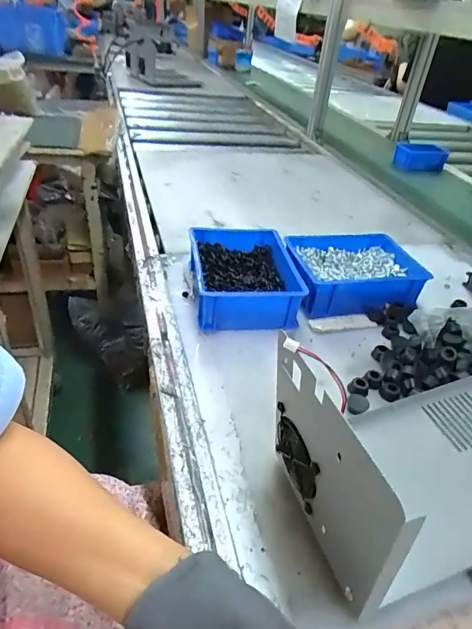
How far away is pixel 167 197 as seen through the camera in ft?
3.35

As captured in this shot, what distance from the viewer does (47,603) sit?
1.188 ft

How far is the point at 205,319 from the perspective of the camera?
22.74 inches

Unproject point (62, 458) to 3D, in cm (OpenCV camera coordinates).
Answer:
(-13.7, 11.4, 33.3)

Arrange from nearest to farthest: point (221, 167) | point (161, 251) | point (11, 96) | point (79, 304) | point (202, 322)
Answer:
point (202, 322), point (161, 251), point (221, 167), point (11, 96), point (79, 304)

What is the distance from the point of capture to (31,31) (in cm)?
182.5

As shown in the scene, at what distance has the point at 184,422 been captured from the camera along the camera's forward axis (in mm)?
451

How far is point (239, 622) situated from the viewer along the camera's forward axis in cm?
23.3

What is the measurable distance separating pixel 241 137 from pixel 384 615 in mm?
1519

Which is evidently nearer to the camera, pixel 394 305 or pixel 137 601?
pixel 137 601

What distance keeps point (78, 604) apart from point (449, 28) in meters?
1.15

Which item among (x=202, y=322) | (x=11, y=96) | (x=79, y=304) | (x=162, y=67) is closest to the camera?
(x=202, y=322)

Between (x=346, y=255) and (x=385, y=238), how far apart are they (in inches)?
3.33

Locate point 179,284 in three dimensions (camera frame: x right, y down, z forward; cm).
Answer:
(-8.8, -4.6, 66.5)

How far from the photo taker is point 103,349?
150.3 cm

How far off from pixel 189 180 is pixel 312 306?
568 millimetres

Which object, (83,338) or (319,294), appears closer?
(319,294)

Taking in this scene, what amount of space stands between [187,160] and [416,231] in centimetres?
60.7

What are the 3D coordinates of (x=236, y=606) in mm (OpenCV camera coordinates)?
(0, 169, 239)

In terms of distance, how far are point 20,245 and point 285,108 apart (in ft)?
4.29

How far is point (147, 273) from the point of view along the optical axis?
2.257ft

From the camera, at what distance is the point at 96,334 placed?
151.7 cm

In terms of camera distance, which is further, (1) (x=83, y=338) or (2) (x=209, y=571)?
(1) (x=83, y=338)
